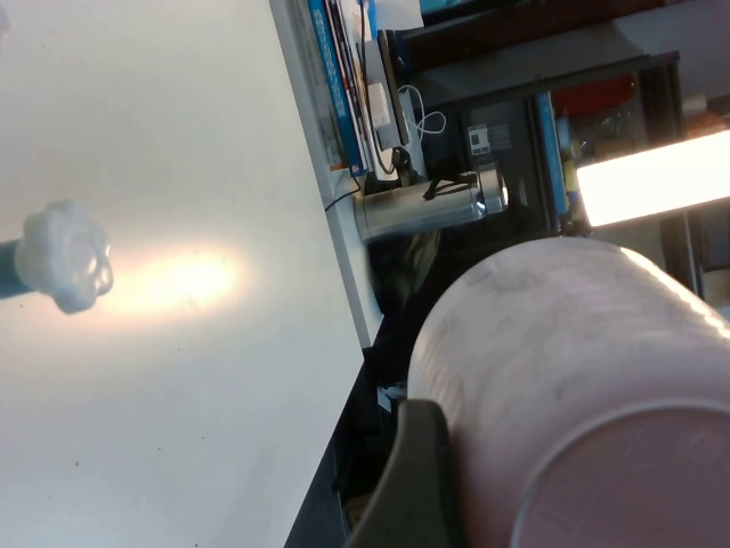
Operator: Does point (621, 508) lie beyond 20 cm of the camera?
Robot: No
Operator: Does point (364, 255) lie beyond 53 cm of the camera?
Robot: Yes
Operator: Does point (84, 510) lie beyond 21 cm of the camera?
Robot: Yes
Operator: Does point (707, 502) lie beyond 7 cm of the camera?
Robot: Yes
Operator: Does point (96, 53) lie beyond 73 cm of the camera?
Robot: No
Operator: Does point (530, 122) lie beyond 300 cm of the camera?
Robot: No
